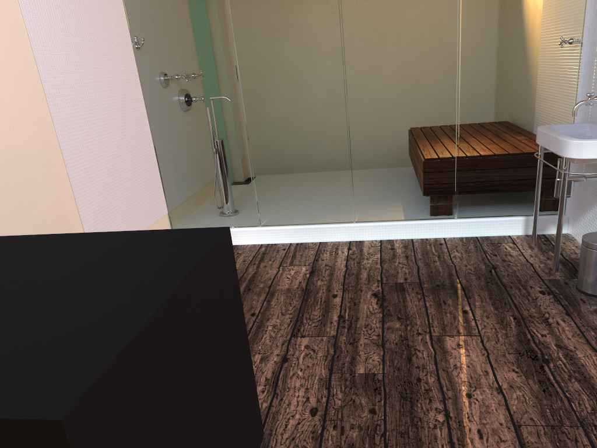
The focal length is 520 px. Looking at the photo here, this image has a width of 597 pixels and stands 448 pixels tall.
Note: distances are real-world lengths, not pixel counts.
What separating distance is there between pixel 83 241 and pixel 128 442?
2.52 feet

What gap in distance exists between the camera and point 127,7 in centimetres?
330

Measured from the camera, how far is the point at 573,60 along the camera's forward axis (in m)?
3.05

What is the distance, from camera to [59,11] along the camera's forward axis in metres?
2.62

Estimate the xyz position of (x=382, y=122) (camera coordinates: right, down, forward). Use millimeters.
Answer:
(539, -785, 3329)

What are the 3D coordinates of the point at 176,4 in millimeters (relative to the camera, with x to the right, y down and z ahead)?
(-766, -1510, 3256)

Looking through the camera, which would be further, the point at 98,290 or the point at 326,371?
the point at 326,371

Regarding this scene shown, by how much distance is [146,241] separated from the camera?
4.69 ft

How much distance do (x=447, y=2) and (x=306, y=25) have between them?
843 millimetres

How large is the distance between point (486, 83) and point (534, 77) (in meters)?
0.28

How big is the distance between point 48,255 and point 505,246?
9.02ft

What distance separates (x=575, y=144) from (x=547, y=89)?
88cm

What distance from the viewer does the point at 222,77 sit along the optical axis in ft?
11.1

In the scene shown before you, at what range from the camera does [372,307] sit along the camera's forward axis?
265 centimetres

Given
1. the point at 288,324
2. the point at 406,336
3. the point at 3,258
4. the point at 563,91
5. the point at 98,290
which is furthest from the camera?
the point at 563,91

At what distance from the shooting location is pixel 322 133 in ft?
11.2

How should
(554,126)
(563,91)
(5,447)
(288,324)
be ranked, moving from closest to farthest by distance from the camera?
(5,447) → (288,324) → (554,126) → (563,91)

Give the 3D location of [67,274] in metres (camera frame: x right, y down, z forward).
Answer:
(-0.55, 0.07, 1.23)

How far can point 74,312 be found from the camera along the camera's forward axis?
3.35 ft

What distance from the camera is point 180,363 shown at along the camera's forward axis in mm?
1107

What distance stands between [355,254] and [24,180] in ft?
6.44

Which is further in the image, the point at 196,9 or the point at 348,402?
the point at 196,9

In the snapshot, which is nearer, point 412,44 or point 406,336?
point 406,336
